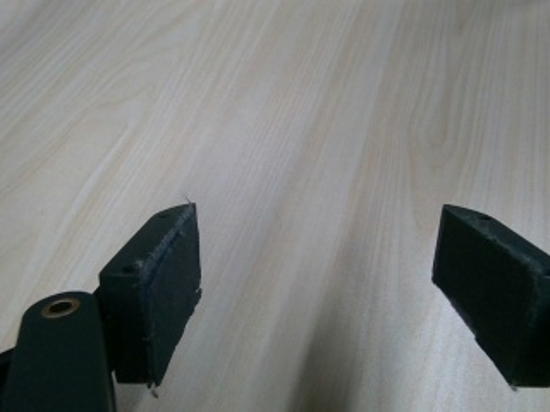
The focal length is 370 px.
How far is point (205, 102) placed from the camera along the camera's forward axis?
8.26 inches

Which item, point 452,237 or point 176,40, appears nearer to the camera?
point 452,237

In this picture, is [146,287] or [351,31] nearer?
[146,287]

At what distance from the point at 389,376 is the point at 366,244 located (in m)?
0.054

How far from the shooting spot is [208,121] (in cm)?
20.3

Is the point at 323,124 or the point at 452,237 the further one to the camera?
the point at 323,124

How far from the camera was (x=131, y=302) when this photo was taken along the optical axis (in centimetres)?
6.9

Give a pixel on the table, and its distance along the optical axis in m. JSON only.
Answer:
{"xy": [308, 110], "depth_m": 0.205}

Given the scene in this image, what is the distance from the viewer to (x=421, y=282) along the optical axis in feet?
0.508

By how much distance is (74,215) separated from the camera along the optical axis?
17.5 centimetres

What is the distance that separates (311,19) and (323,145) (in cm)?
10.8

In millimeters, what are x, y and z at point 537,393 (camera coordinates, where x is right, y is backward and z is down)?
(87, -120, 62)

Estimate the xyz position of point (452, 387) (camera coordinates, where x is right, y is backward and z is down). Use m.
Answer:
(0.065, -0.134, 0.067)

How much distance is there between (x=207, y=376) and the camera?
0.139 metres

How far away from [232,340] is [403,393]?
66mm

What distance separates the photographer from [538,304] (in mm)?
68

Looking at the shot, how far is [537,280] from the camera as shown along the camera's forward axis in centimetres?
6.7

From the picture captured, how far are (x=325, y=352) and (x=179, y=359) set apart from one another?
0.056 metres
